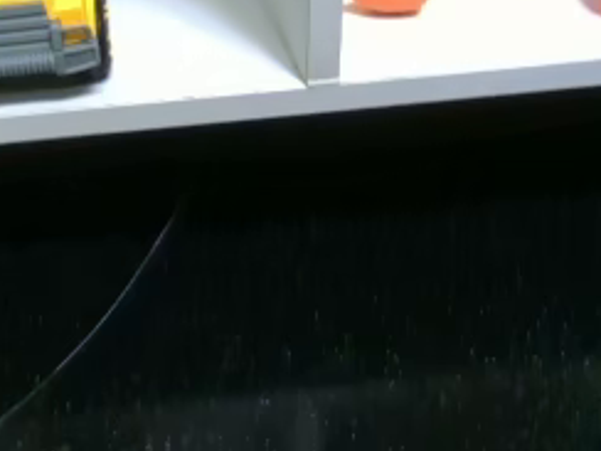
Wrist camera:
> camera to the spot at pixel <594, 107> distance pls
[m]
0.479 metres, roughly.
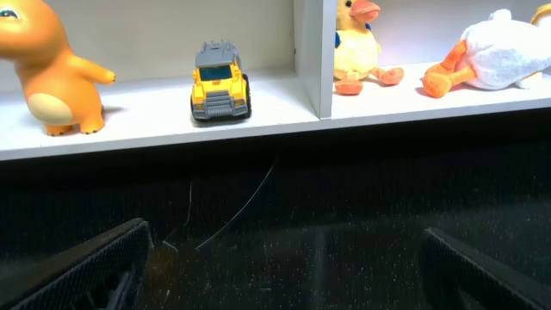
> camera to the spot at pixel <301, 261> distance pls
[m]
0.262 metres, roughly.
